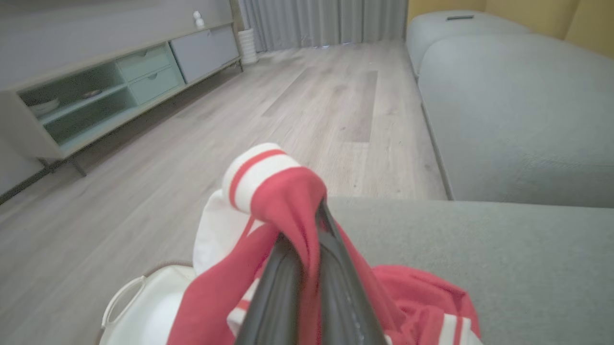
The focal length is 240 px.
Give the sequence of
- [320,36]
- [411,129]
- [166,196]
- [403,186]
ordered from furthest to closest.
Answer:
[320,36] → [411,129] → [166,196] → [403,186]

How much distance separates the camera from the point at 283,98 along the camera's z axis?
1.808 metres

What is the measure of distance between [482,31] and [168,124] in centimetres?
202.8

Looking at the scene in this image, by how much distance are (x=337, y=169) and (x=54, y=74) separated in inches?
58.82

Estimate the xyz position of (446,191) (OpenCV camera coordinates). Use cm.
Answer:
(48.4, 3.2, 80.1)

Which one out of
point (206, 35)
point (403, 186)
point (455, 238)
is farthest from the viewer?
point (206, 35)

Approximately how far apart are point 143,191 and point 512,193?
4.409 feet

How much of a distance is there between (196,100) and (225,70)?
3.367ft

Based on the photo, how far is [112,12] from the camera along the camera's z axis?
164.8 cm

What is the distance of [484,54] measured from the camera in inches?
31.40

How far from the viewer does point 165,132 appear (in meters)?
1.617

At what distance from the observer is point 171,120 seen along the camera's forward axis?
1.779 meters

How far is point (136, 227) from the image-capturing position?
2.979ft

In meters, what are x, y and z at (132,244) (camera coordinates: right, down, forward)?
(-0.643, 0.229, 0.844)

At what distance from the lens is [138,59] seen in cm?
151.8

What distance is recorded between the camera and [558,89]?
20.53 inches

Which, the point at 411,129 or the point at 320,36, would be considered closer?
the point at 411,129

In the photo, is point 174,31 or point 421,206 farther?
point 174,31

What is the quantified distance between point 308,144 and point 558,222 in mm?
1026

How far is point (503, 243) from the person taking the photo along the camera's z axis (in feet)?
0.795

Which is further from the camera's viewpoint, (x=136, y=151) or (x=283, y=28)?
(x=283, y=28)

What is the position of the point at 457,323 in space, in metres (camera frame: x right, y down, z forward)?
(0.119, 0.111, 0.179)

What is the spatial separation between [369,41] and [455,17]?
1929 millimetres
